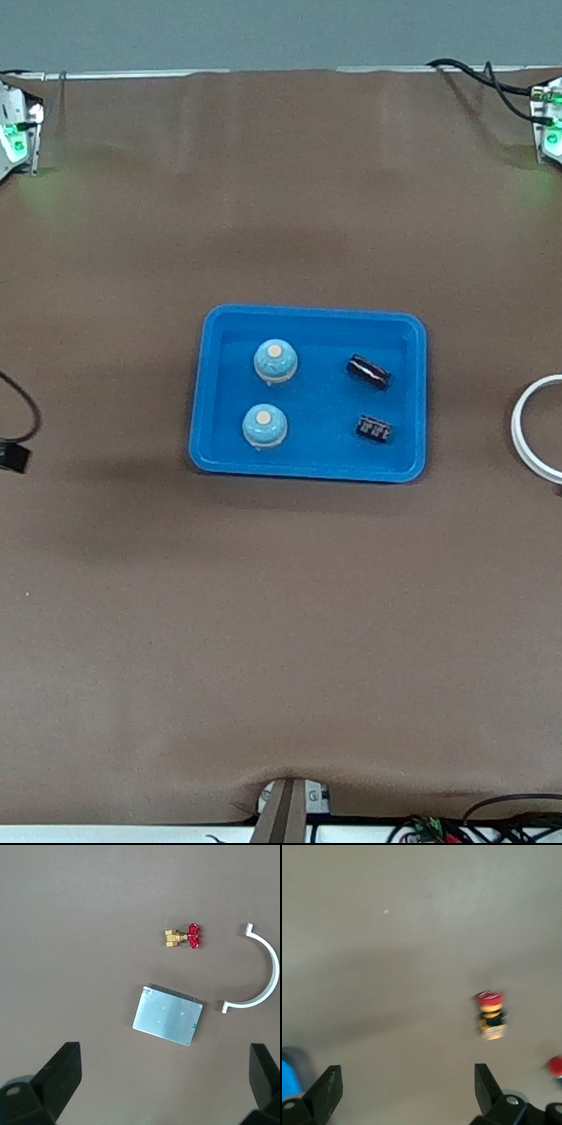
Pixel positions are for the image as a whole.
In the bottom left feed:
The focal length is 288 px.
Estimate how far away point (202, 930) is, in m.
0.61
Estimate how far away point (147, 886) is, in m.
0.61
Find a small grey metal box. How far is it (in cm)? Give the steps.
Location: (167, 1022)
Endpoints: (138, 1004), (197, 1024)
Size in the image = √((197 - 138)² + (1024 - 1004)²) = 62 px
Real size ≈ 13.1 cm
Distance from the camera = focal length × real size / size in the image = 288 × 13.1 / 62 = 60.9 cm
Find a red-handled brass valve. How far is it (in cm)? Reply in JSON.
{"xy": [184, 938], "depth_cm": 59.4}
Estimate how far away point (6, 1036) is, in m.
0.68
